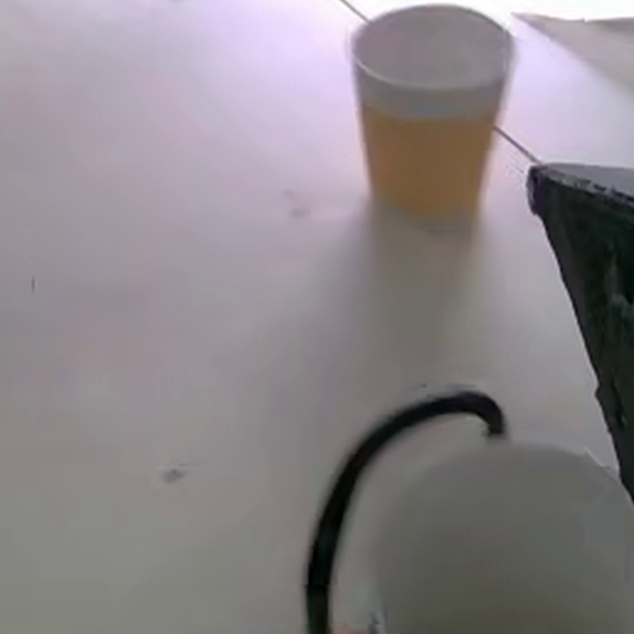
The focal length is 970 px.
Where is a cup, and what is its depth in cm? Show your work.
Pixel: (432, 65)
Edges: (432, 6), (432, 220)
Size in the image = 220 - 6 = 214 px
True size ~ 10.2 cm
Distance = focal length * true size / size in the image = 970 * 10.2 / 214 = 46.2 cm
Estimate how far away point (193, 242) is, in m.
0.483
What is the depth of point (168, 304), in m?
0.449
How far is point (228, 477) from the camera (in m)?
0.369
